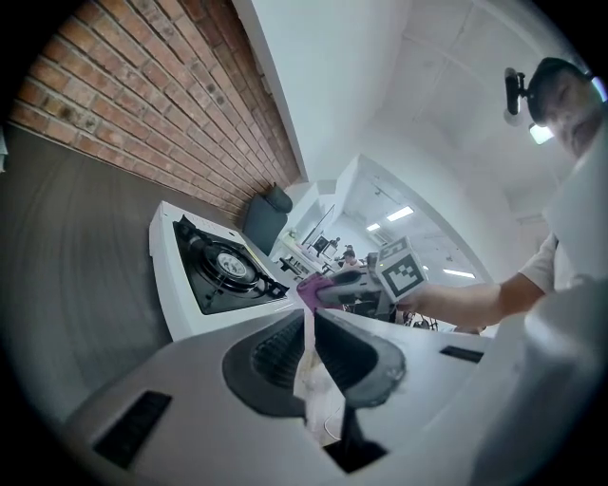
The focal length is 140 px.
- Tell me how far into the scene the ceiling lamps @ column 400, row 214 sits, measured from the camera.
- 3.213 m.
